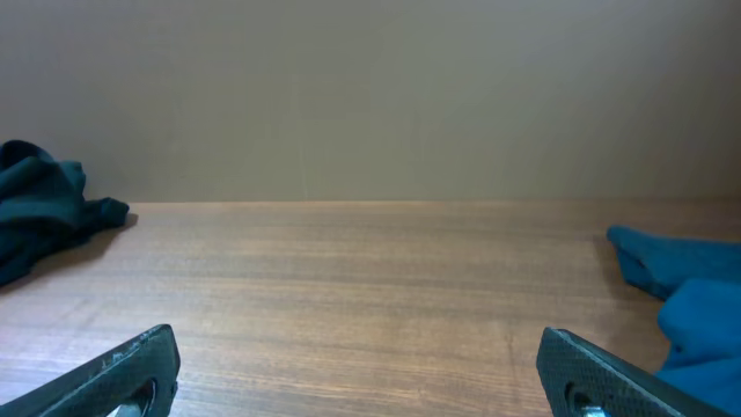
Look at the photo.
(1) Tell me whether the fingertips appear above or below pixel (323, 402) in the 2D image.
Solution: The fingertips appear above pixel (323, 402) in the 2D image.
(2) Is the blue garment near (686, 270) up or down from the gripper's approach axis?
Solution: It's down in the gripper's frame.
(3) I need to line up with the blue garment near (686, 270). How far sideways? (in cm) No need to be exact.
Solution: Should be 29 cm to the right.
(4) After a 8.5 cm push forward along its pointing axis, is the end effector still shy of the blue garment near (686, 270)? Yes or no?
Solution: yes
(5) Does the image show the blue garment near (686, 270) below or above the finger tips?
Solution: In the image, the blue garment near (686, 270) is above the finger tips.
